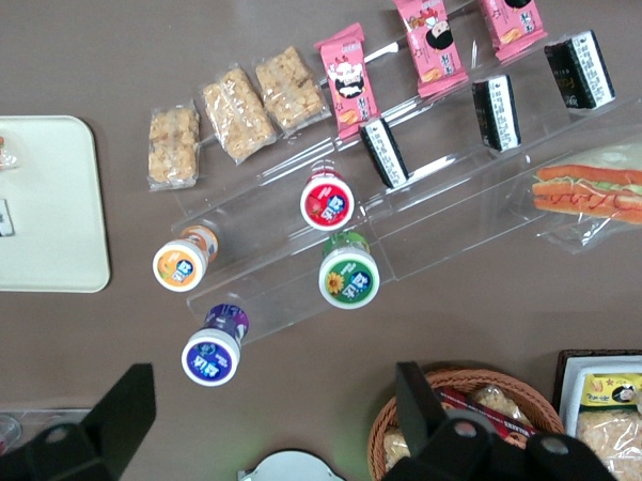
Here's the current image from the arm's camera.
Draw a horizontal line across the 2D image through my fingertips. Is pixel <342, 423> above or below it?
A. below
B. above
A

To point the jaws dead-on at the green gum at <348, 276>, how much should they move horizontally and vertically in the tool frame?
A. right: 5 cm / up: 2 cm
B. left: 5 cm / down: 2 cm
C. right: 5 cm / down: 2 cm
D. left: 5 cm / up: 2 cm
C

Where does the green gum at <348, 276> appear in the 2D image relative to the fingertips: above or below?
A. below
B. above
B

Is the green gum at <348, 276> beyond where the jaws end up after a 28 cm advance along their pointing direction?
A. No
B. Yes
A

